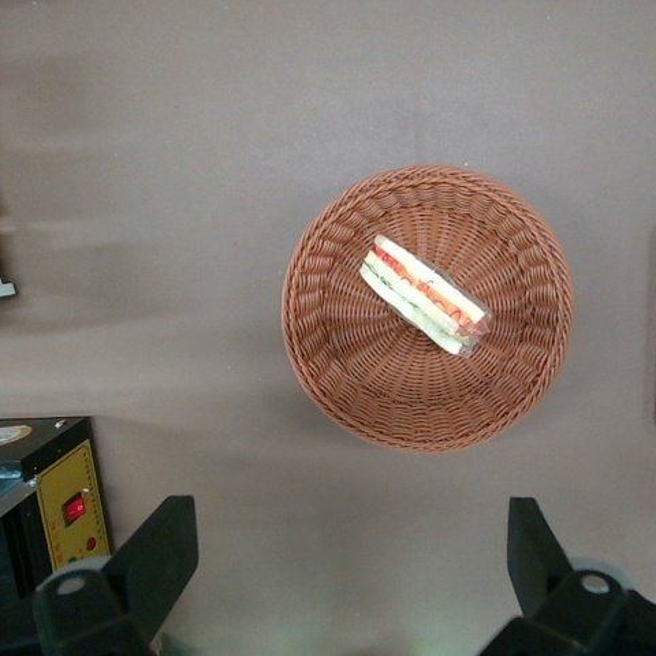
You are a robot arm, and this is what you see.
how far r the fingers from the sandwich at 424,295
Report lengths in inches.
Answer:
13.2 in
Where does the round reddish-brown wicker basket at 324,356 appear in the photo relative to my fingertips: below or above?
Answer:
above
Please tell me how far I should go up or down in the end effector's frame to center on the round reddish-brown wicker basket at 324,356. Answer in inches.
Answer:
down 1.5 in
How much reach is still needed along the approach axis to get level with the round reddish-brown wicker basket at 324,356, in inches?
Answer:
16.2 in
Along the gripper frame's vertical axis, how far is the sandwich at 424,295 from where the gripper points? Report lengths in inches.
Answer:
up 1.3 in
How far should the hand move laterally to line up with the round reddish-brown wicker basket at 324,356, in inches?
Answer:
left 2.5 in
